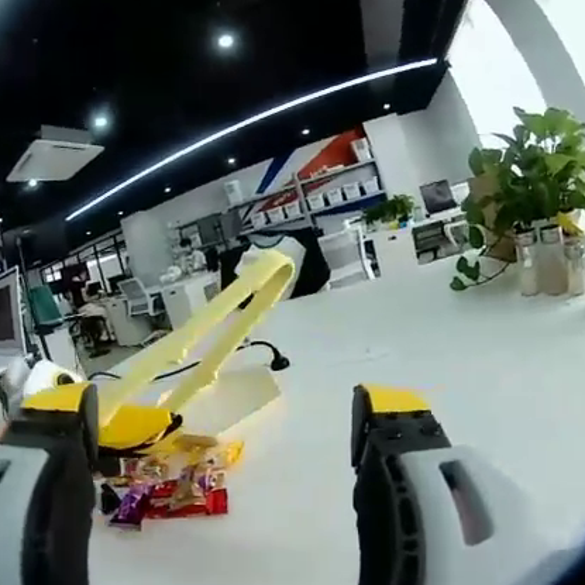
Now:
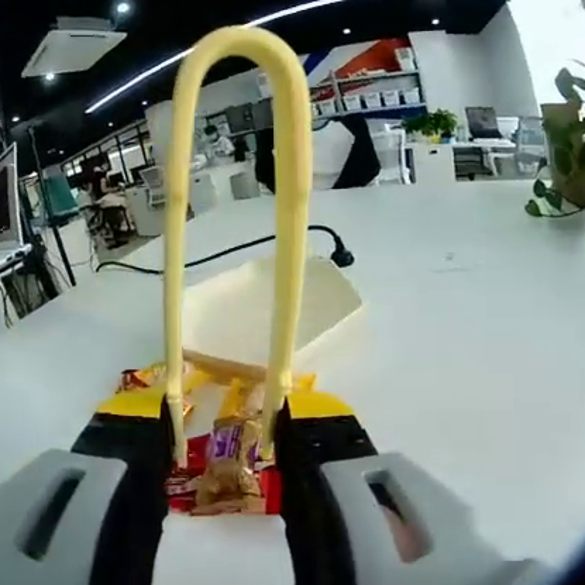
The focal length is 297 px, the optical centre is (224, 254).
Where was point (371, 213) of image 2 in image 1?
[315, 320]
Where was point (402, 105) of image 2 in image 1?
[362, 195]
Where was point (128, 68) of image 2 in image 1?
[106, 179]
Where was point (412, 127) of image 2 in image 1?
[372, 217]
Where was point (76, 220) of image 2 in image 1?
[61, 330]
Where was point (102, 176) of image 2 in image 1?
[81, 286]
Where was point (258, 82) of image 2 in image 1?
[227, 190]
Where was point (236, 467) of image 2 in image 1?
[191, 486]
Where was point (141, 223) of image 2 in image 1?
[121, 333]
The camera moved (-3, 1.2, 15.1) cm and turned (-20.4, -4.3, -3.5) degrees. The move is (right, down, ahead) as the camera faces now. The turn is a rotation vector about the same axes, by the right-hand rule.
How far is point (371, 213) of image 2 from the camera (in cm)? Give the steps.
In image 1: (315, 320)
Lens distortion: too large to triangulate
Depth ~ 59.8 cm
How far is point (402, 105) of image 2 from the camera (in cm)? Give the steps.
In image 1: (362, 195)
Lens distortion: too large to triangulate
Depth ~ 340.0 cm
